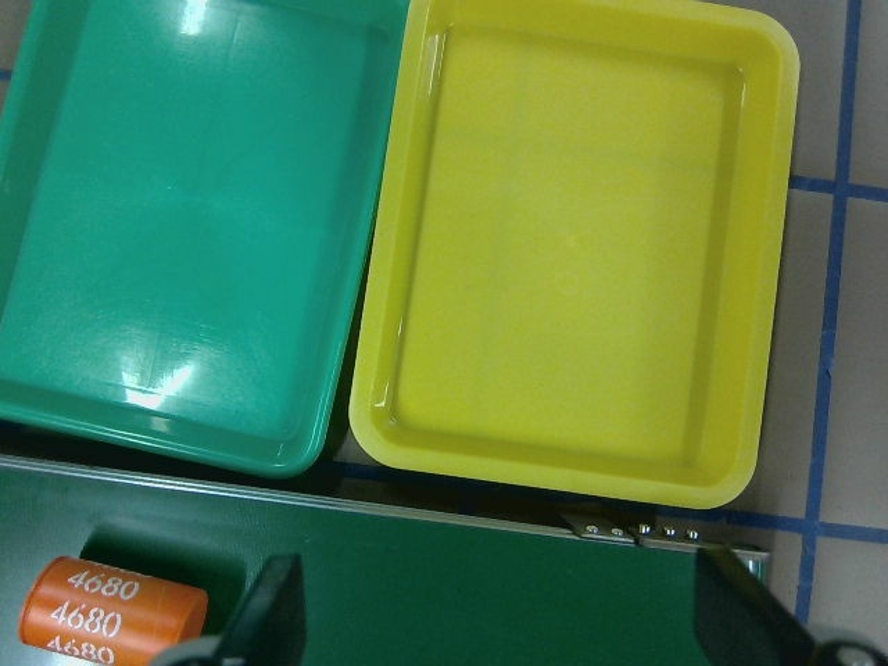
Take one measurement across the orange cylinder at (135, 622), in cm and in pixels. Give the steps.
Physical size ≈ 9.0 cm
Opposite edges: (27, 595), (194, 637)
Size in the image = sqrt((194 - 27)^2 + (637 - 595)^2) = 172 px
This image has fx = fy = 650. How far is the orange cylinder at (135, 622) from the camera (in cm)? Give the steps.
Distance from the camera = focal length * physical size / size in the image = 650 * 9.0 / 172 = 34.0 cm
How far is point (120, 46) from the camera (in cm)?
44.5
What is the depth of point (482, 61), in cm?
45.2
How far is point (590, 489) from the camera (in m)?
0.411
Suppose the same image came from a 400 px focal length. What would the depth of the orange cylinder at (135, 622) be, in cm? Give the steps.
Distance from the camera = focal length * physical size / size in the image = 400 * 9.0 / 172 = 20.9 cm
